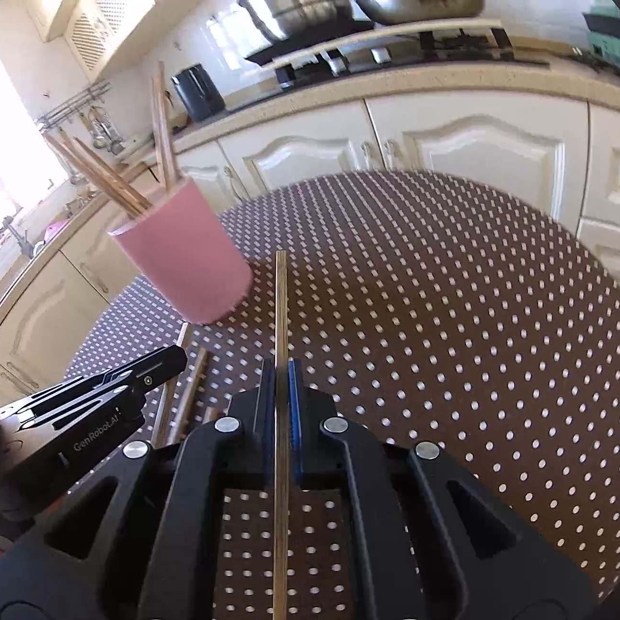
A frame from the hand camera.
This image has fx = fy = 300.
[request] How wide is the cup located at (184, 258), so I know how far to open the claw in centimeters? A rough figure will do.
[reply] 7
[request] Quick one: depth of the cup located at (184, 258) in centimeters? A rough figure will do.
[reply] 21
